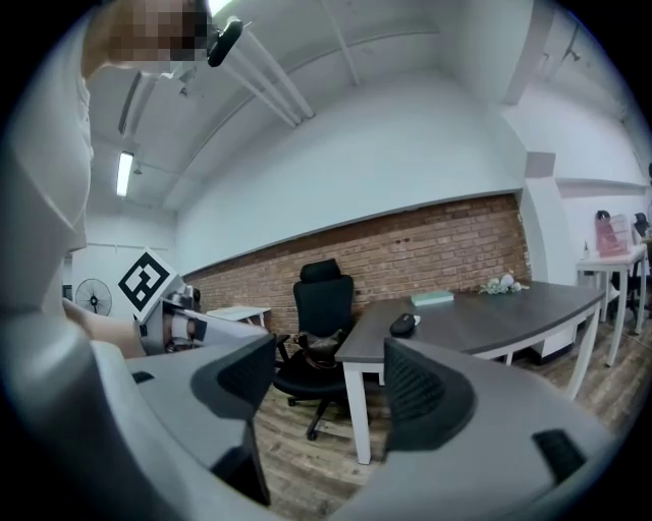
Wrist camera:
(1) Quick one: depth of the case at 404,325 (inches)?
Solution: The depth is 19.4 inches.
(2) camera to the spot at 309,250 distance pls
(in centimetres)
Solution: The camera is 144.0 centimetres from the spot at 309,250.
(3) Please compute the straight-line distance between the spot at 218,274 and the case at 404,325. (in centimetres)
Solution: Roughly 250.7 centimetres.
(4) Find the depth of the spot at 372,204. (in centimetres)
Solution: Approximately 109.3 centimetres.
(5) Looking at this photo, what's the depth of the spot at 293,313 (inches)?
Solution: The depth is 58.4 inches.
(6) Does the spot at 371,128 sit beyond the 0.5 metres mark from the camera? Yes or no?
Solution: Yes.
